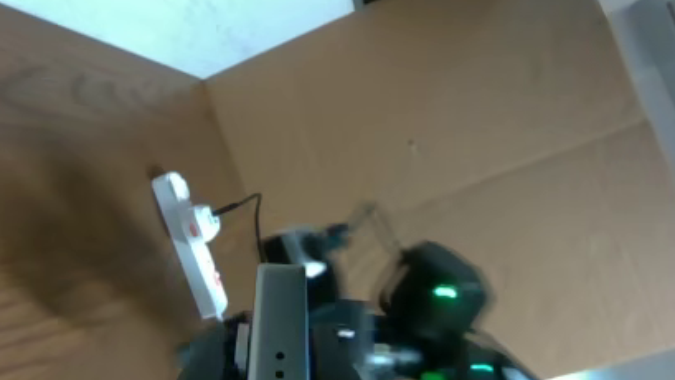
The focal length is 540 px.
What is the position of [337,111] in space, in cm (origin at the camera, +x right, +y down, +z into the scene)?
(-0.3, -16.1, 109.6)

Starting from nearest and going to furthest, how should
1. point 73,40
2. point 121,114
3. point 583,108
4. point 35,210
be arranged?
point 35,210 → point 73,40 → point 121,114 → point 583,108

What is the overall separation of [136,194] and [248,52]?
0.502 metres

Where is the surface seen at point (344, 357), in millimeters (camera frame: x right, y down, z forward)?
(1, 24, 80)

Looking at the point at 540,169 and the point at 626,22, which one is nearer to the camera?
the point at 540,169

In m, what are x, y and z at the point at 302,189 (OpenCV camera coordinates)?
(-0.075, -0.003, 1.115)

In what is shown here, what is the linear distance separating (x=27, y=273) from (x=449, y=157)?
81.0 centimetres

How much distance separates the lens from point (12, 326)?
38.9cm

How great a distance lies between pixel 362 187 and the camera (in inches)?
43.18

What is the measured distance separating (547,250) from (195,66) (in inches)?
29.70

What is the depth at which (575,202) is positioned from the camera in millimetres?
1039

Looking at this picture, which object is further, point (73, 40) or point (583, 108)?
point (583, 108)

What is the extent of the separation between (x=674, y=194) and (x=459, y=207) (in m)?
0.361

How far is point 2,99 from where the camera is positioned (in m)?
0.463

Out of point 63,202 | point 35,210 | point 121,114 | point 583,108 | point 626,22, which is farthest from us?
point 626,22

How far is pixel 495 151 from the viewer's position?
3.456 feet

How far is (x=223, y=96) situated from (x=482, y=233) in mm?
597

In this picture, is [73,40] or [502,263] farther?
[502,263]

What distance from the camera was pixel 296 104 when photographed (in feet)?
3.641

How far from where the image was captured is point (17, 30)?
0.524 meters

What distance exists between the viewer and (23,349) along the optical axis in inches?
15.46

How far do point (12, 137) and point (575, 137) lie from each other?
927mm

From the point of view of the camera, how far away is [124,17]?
0.670m
